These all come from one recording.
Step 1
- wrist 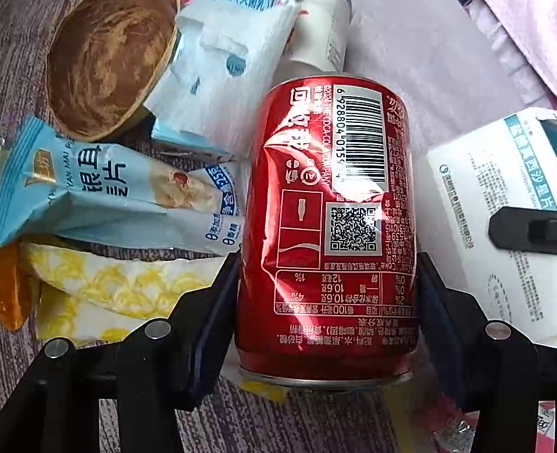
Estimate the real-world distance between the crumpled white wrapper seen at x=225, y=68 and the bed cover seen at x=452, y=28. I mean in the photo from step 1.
Looks like 30.4 centimeters.

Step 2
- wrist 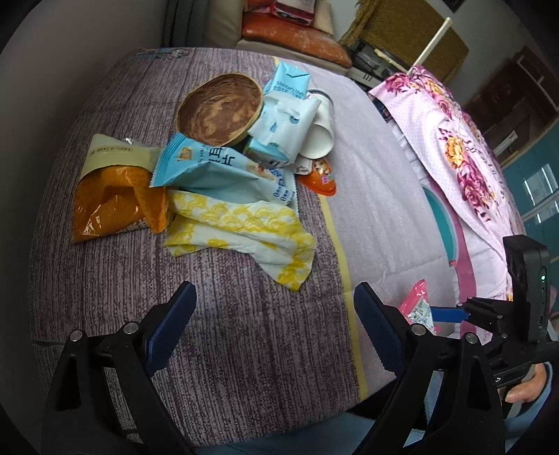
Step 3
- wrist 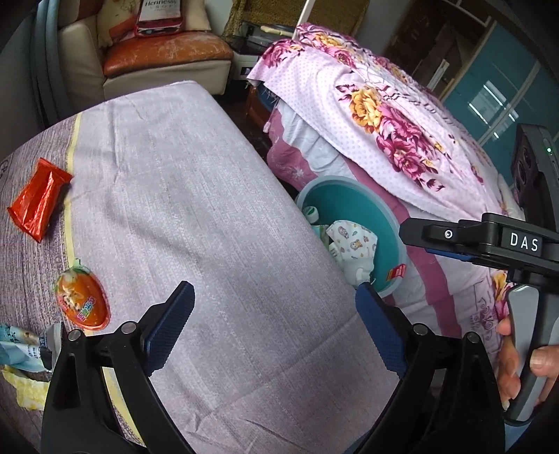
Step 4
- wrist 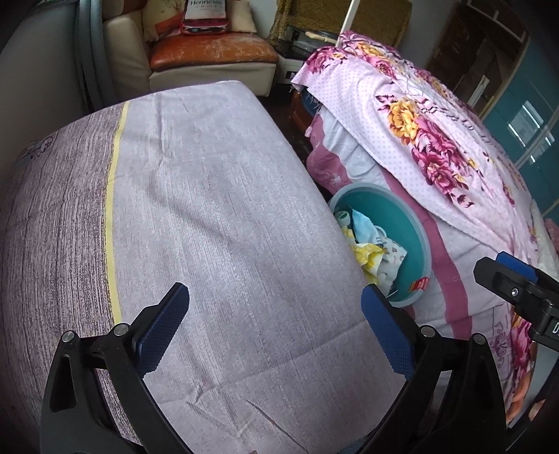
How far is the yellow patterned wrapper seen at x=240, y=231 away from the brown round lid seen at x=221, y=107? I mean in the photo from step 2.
~16.3 centimeters

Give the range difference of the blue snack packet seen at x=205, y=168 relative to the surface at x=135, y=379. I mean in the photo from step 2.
Looks like 10.9 centimeters.

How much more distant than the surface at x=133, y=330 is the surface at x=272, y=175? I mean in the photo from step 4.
My estimate is 19.9 centimeters.

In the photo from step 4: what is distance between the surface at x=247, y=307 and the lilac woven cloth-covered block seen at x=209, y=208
approx 11.0 centimeters

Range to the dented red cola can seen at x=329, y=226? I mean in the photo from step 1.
About 9.5 centimeters.

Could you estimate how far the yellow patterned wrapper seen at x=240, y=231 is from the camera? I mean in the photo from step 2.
16.6 centimeters from the camera.

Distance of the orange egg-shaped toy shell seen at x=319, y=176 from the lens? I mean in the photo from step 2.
About 23.1 centimeters.

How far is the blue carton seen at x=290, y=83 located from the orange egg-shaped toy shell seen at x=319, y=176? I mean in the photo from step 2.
Somewhere around 10.8 centimeters.

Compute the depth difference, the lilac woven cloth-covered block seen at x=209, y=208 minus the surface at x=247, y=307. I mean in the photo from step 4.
The lilac woven cloth-covered block seen at x=209, y=208 is farther by 4.0 centimeters.

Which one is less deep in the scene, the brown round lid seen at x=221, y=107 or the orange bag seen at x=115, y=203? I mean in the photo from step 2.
The nearer one is the orange bag.

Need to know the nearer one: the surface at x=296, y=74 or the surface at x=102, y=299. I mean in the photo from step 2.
The surface at x=102, y=299 is nearer.

